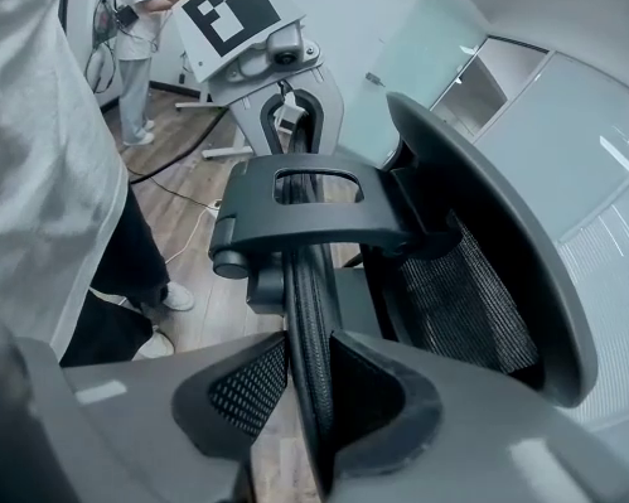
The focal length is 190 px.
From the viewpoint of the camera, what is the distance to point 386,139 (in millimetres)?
2356

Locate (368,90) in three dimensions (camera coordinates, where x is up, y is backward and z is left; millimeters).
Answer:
(1932, -1815, -652)

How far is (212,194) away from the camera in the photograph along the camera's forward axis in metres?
1.27

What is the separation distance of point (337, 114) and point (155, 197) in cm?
143.7

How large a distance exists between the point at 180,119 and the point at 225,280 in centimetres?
186.1

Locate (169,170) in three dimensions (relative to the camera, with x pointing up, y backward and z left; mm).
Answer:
(611, -1189, 1117)

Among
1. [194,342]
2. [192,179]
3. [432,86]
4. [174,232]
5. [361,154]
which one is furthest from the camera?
[361,154]

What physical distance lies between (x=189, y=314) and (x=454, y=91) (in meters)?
3.48

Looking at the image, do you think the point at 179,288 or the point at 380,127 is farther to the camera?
the point at 380,127

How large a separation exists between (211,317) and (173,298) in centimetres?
21.8

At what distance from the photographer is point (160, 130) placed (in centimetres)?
132.4

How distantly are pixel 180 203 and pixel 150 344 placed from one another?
0.90 meters

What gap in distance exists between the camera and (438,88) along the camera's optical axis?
1671 mm

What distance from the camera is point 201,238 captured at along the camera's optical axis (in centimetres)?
108.3

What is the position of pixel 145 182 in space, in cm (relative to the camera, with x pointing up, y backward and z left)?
(48.6, -105.4, 121.3)

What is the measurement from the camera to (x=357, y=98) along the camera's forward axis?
1.92 meters

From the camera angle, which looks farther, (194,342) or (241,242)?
(194,342)

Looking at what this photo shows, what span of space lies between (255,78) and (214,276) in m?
1.08

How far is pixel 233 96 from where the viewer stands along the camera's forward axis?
0.13 metres

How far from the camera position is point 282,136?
212.6 cm

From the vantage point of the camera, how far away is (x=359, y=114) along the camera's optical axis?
6.827ft

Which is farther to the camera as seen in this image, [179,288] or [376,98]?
[376,98]

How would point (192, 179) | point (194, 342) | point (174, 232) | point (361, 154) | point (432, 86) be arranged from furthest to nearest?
point (361, 154) > point (432, 86) > point (192, 179) > point (174, 232) > point (194, 342)
